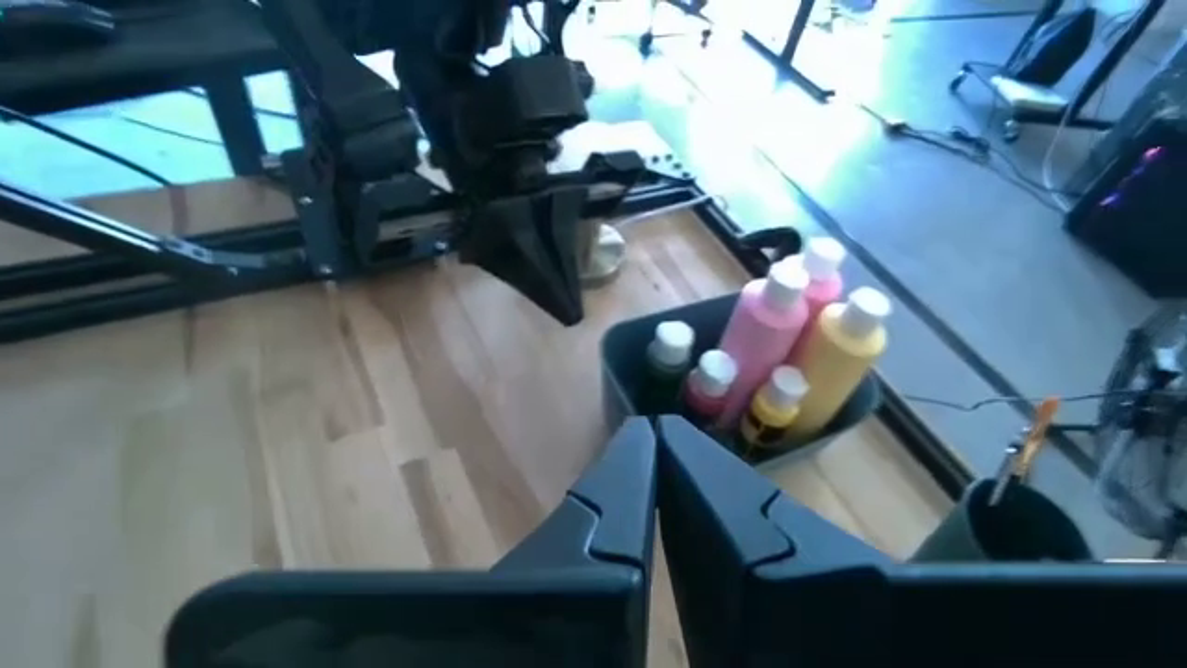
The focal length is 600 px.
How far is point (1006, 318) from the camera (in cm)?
205.4
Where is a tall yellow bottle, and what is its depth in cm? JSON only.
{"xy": [842, 346], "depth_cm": 41.5}
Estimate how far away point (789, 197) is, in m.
2.344
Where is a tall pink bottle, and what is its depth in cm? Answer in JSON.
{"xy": [768, 318], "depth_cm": 42.1}
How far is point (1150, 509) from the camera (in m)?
1.300
